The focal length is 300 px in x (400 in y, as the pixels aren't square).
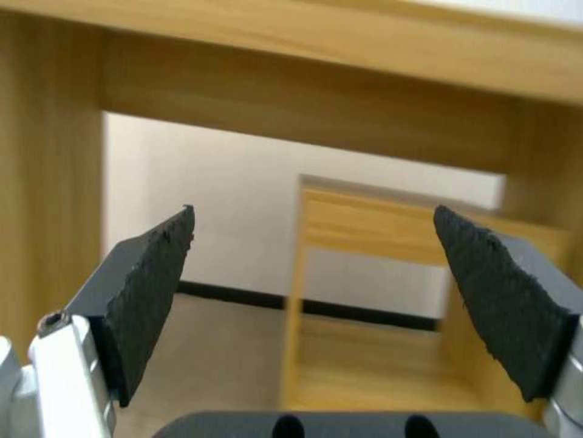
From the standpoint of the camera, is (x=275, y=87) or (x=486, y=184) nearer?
(x=275, y=87)

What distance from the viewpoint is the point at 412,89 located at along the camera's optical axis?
851 mm

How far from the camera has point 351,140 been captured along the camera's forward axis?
88.6cm

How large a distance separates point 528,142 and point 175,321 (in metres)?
1.175

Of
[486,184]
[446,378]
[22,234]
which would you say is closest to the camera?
[22,234]

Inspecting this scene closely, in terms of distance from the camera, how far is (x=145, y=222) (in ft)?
3.968

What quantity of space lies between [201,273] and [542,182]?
1.145m

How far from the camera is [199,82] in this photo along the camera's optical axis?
0.875 m

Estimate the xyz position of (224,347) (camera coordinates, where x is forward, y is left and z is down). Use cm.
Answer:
(97.5, 22.5, 32.1)

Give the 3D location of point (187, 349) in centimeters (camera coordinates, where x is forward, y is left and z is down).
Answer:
(94.5, 33.6, 31.6)

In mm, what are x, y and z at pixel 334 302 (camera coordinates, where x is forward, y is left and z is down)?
(1268, -181, 272)

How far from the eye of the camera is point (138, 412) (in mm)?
716

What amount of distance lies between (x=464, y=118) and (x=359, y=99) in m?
0.312

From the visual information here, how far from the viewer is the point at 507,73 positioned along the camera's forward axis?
50.6cm

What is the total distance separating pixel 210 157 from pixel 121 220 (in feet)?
1.403

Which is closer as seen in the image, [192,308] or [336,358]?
[336,358]

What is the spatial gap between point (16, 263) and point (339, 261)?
1009 mm

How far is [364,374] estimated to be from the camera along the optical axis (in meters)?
0.788

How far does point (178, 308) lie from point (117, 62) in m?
0.667

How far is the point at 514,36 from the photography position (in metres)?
0.495

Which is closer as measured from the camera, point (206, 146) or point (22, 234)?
point (22, 234)

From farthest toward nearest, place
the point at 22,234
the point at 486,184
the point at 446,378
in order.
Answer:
the point at 486,184, the point at 446,378, the point at 22,234

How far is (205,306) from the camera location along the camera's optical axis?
1.184m
